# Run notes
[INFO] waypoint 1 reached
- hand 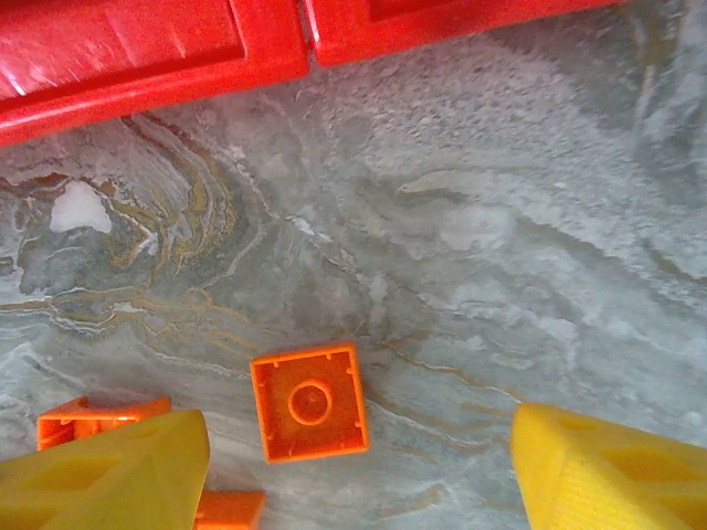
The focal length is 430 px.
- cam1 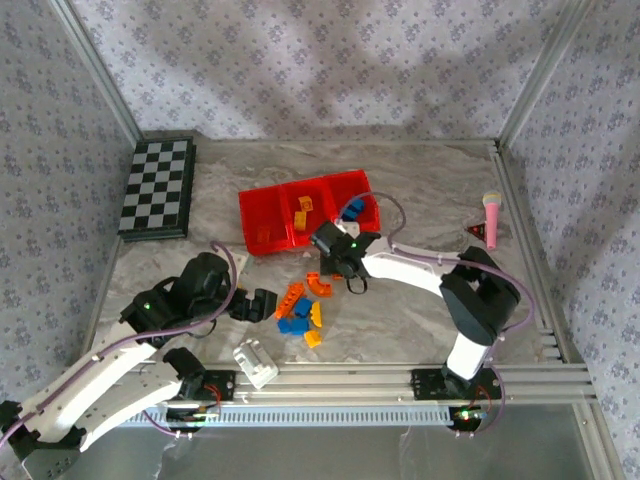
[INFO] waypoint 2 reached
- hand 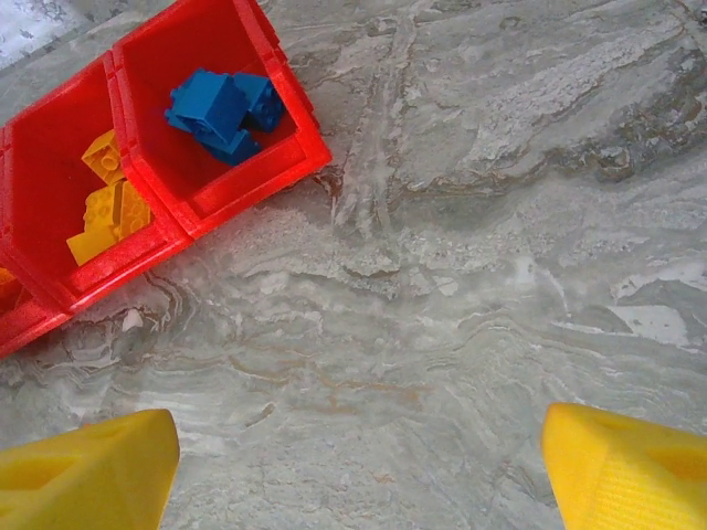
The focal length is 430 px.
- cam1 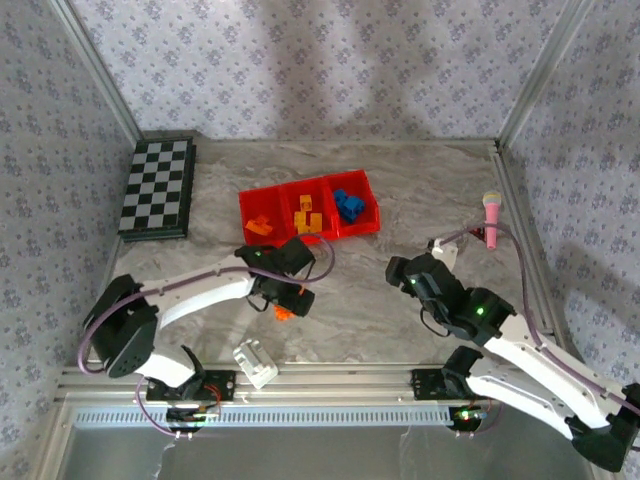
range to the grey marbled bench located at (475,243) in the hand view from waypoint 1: 141 mm
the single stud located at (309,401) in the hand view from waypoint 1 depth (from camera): 133 mm
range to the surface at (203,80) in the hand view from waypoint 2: 317 mm
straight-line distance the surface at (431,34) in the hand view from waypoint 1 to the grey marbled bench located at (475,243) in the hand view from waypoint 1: 64 mm
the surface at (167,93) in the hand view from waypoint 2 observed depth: 374 mm
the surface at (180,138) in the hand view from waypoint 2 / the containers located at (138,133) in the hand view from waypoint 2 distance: 54 mm
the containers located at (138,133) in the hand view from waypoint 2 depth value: 301 mm
